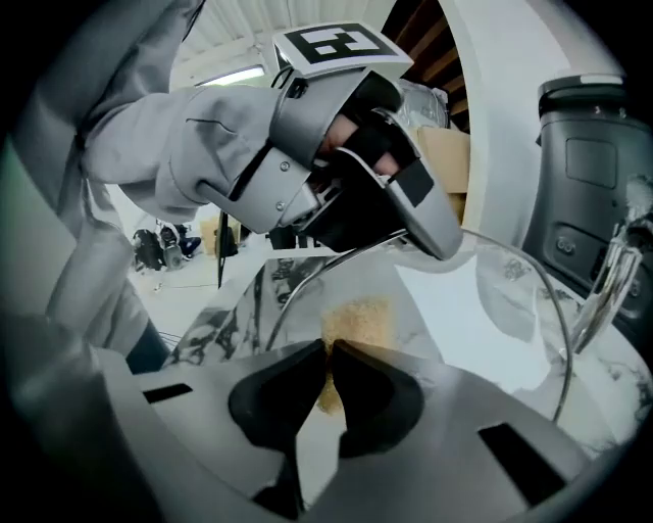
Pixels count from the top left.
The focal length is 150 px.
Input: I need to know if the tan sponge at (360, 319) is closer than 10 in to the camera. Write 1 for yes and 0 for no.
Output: 1
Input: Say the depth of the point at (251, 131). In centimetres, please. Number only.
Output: 8.0
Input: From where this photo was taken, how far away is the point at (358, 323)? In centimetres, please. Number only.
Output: 10.3
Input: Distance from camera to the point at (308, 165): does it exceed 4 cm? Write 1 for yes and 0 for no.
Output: 1
